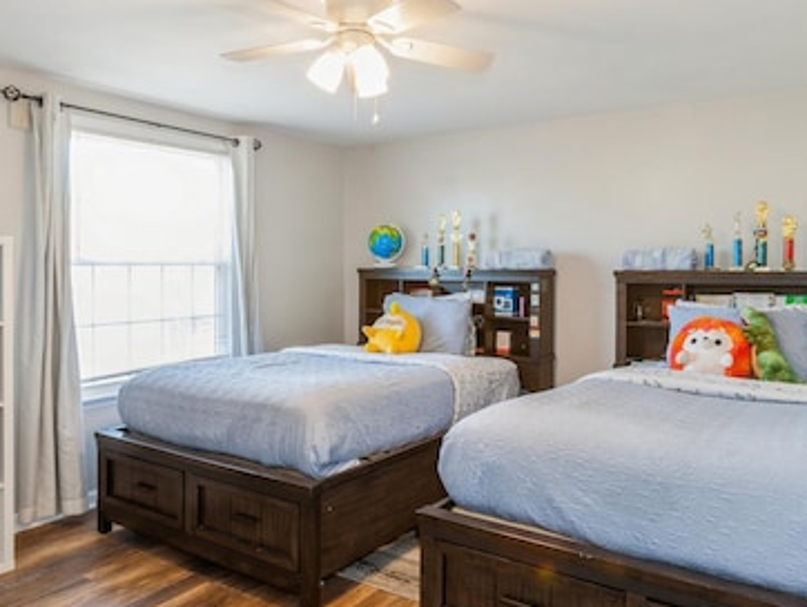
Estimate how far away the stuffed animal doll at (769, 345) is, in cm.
320.7
